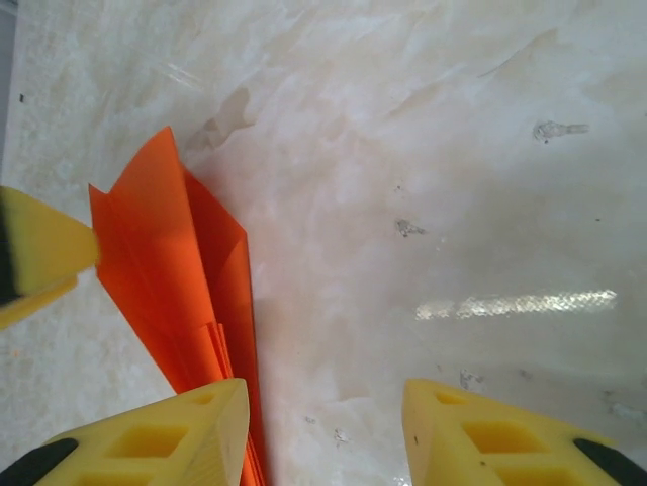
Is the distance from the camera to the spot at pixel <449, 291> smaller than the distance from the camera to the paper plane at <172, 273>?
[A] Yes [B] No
A
